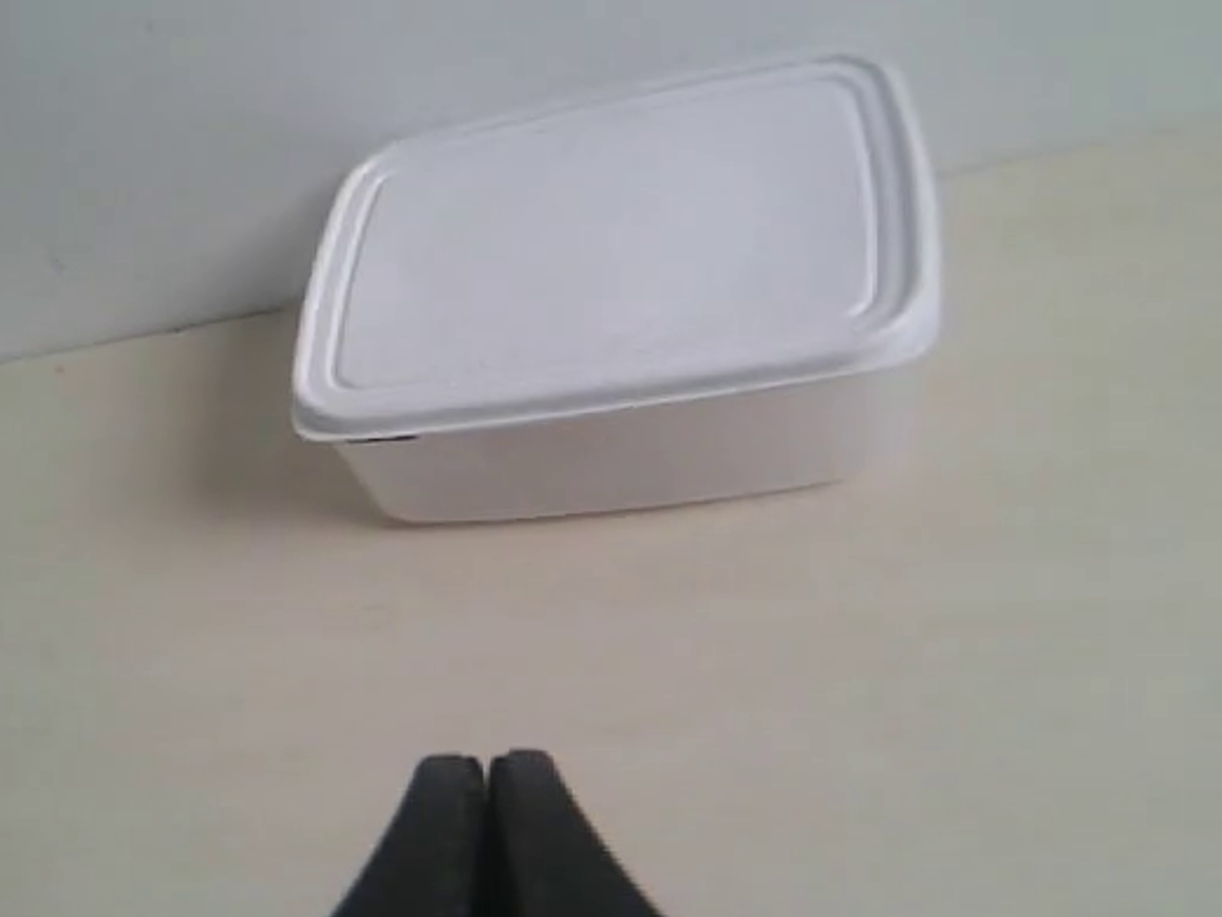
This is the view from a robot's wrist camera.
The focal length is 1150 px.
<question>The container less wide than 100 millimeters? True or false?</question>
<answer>false</answer>
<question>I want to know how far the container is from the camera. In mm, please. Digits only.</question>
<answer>327</answer>
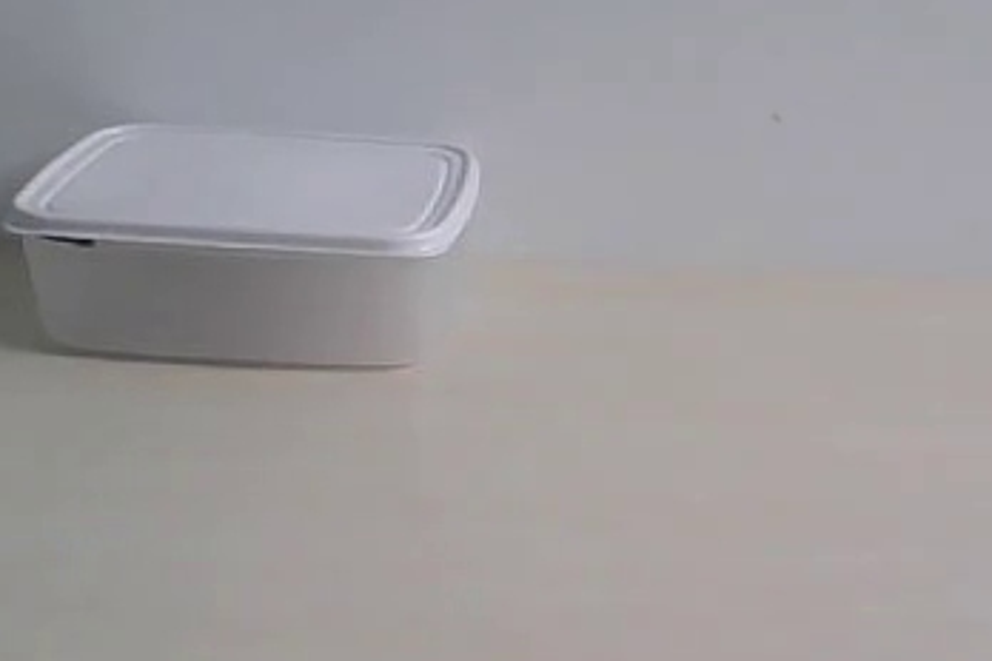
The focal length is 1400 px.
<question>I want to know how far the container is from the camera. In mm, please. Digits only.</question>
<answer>571</answer>
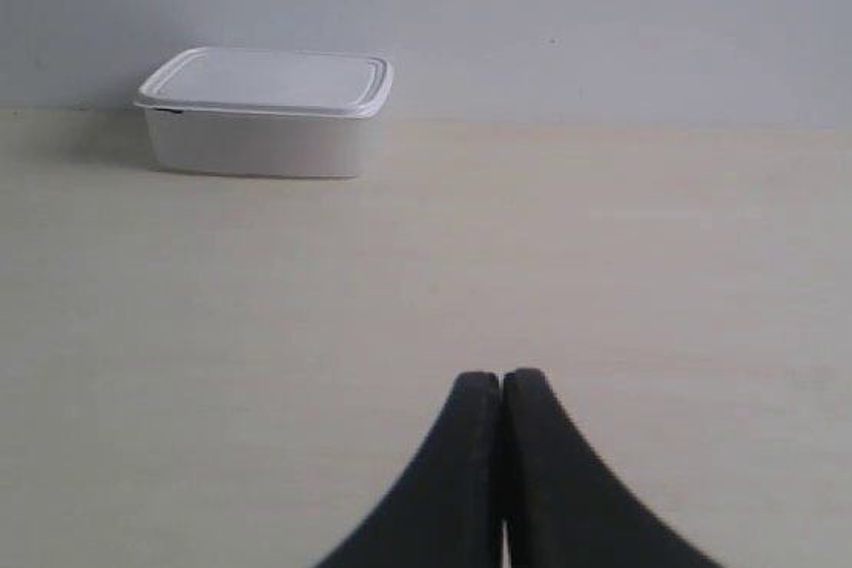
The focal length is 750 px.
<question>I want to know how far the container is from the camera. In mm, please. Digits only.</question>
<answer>567</answer>
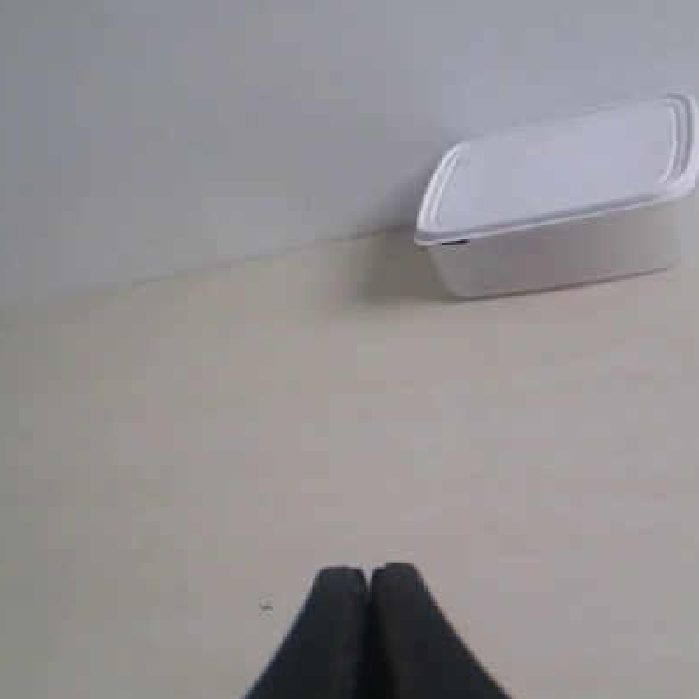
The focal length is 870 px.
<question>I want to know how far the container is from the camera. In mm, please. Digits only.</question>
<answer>554</answer>
